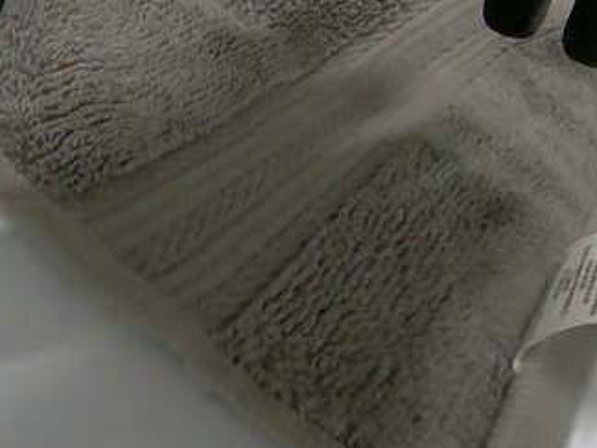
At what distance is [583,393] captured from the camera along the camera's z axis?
16.9cm

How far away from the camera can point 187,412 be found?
129 mm

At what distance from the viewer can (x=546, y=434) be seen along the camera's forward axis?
0.156 metres

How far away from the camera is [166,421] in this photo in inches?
4.97

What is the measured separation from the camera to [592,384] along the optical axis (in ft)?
0.567
